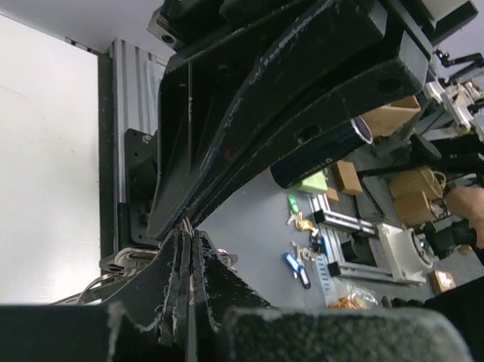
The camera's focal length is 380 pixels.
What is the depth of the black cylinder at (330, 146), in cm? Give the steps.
Physical size ≈ 21.5 cm
Edge pixels: (274, 178), (367, 126)
Size in pixels = sqrt((367 - 274)^2 + (178 - 126)^2) = 107 px
Distance from the camera = focal length * physical size / size in pixels = 380 * 21.5 / 107 = 76.4 cm
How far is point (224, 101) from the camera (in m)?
0.17
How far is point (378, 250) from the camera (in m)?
1.01
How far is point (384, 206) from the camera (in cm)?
355.0
